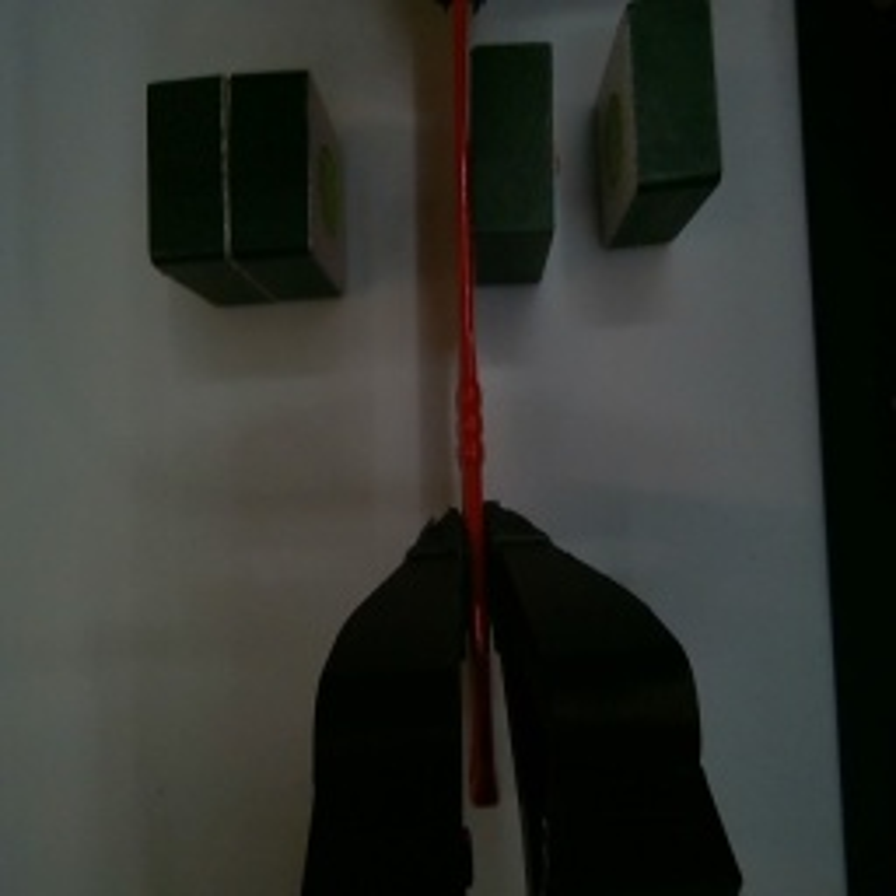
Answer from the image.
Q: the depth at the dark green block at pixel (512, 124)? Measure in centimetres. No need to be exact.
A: 11 cm.
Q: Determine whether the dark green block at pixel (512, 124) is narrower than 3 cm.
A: Yes.
